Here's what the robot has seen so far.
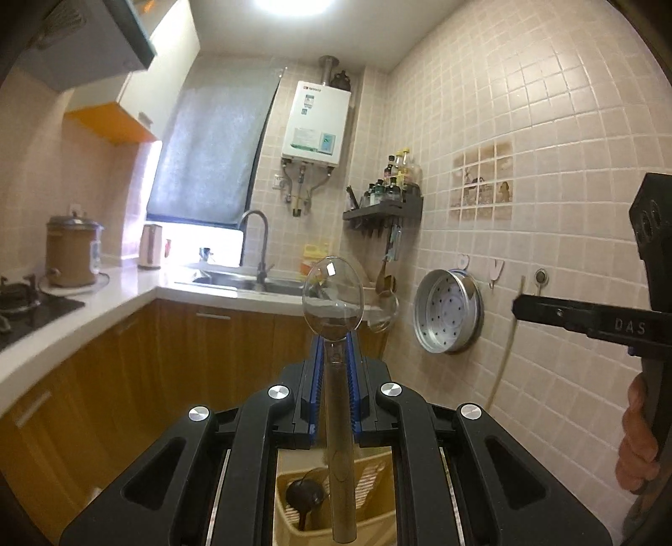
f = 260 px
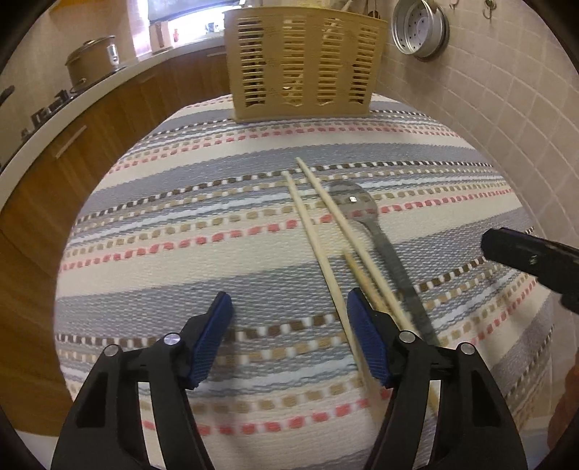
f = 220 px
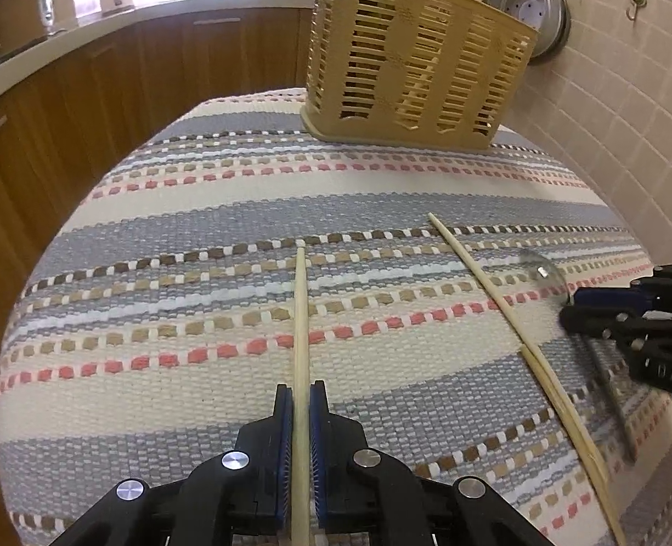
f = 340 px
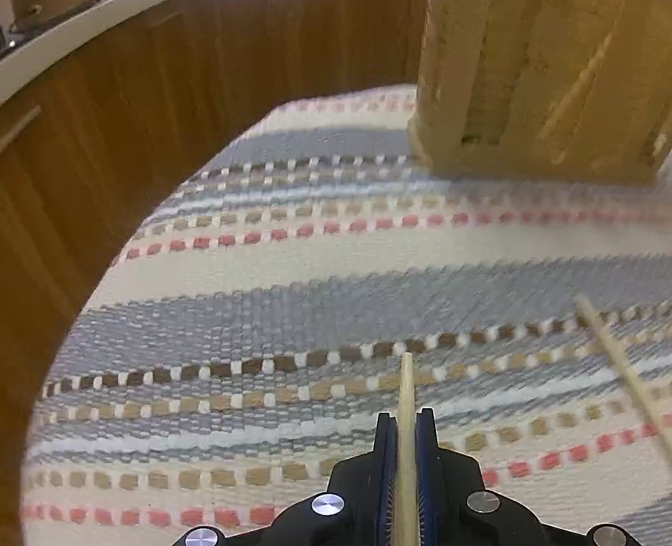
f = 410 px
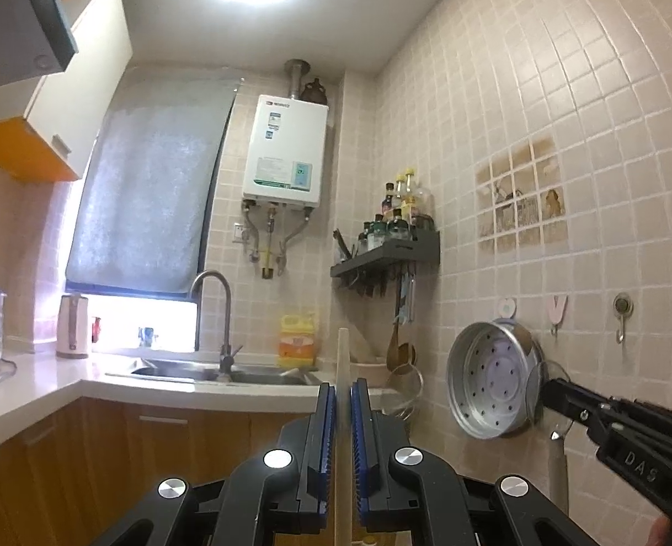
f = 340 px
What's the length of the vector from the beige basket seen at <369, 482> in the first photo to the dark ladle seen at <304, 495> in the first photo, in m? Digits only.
0.097
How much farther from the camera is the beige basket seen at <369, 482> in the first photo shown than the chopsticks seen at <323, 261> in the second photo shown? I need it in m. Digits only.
0.086
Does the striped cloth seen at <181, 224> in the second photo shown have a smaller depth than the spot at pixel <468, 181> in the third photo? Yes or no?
Yes.
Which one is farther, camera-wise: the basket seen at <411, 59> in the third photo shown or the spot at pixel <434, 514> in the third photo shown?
basket seen at <411, 59> in the third photo shown
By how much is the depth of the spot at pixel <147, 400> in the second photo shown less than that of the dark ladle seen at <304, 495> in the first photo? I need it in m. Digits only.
0.083
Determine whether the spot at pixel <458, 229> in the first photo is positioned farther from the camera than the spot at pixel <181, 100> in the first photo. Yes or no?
No.
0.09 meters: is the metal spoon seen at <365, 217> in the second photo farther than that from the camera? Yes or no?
Yes.
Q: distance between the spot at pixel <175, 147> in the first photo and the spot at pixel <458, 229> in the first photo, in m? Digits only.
1.624
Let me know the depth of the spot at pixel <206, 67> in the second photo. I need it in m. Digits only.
0.791
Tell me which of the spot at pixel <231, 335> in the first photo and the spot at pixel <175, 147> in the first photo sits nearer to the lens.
spot at pixel <231, 335> in the first photo
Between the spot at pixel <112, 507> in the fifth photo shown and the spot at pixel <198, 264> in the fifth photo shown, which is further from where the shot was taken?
spot at pixel <198, 264> in the fifth photo shown
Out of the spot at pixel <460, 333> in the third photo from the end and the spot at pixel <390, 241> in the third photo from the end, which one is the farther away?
spot at pixel <390, 241> in the third photo from the end
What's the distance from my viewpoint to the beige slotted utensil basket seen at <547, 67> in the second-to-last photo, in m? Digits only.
0.168
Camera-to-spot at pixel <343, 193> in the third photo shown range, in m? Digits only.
0.215
